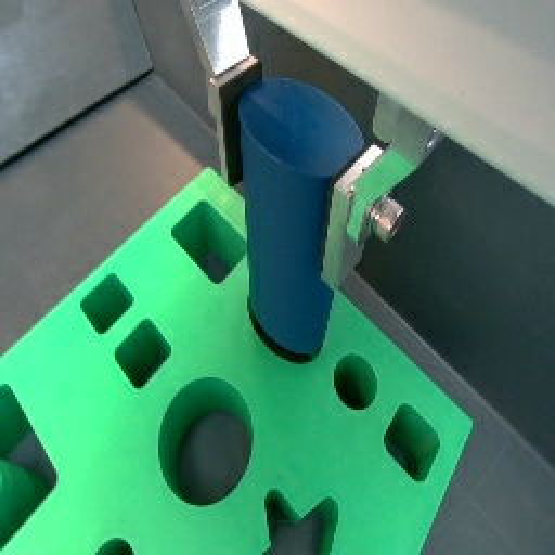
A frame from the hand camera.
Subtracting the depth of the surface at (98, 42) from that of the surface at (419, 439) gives -16 cm.
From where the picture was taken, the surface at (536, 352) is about 22 cm away.
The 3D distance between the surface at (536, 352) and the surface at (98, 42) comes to 46 cm.
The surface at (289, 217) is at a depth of 14 cm.
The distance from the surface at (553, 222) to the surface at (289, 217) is 17 cm.
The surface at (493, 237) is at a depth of 22 cm.
